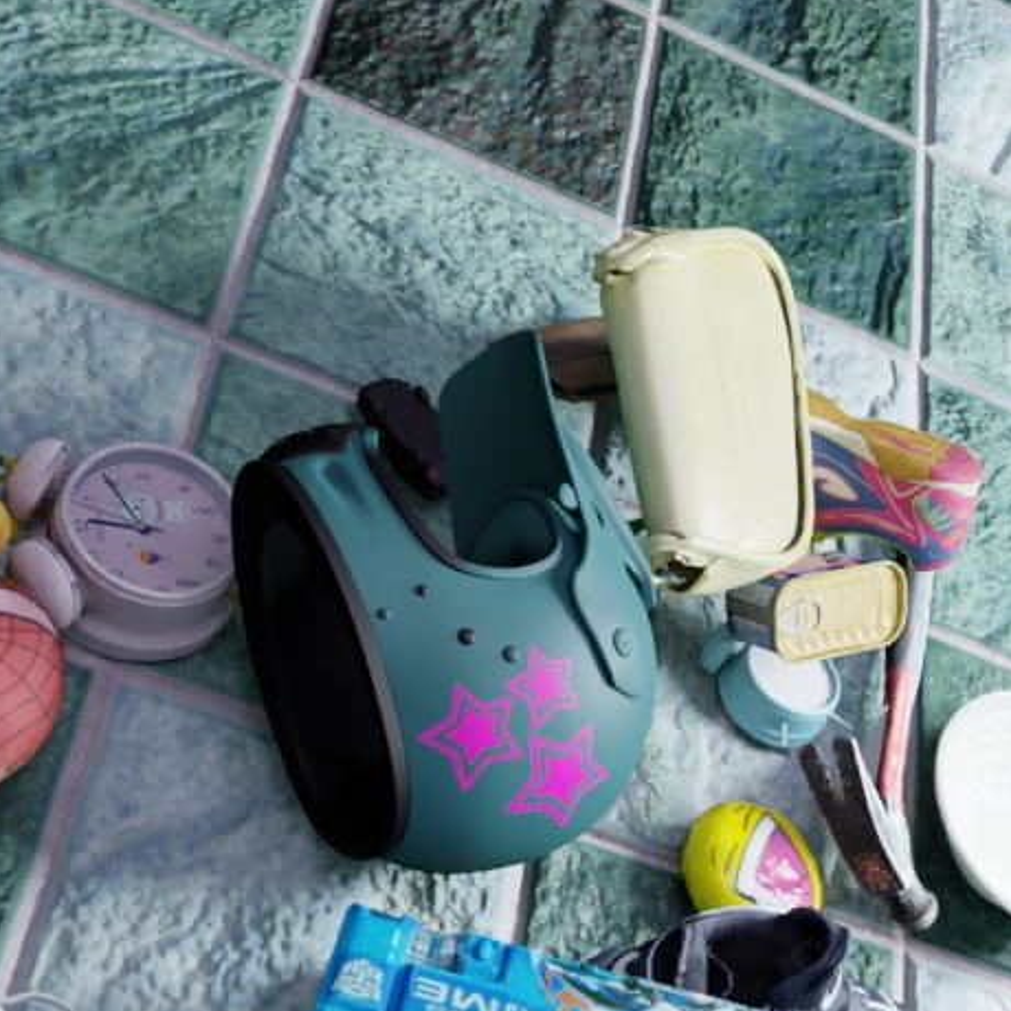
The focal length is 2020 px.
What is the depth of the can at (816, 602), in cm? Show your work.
Endpoints: (726, 617), (907, 598)
Real size ≈ 11.1 cm
Apparent size = √((907 − 726)² + (617 − 598)²) = 182 px
Depth = focal length × real size / apparent size = 2020 × 11.1 / 182 = 123.2 cm
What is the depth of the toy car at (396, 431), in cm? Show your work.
Endpoints: (380, 378), (443, 498)
Real size ≈ 8.3 cm
Apparent size = √((443 − 380)² + (498 − 378)²) = 136 px
Depth = focal length × real size / apparent size = 2020 × 8.3 / 136 = 123.3 cm
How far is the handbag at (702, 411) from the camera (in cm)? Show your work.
Endpoints: (667, 228), (723, 592)
Real size ≈ 21.9 cm
Apparent size = √((723 − 667)² + (592 − 228)²) = 368 px
Depth = focal length × real size / apparent size = 2020 × 21.9 / 368 = 120.2 cm
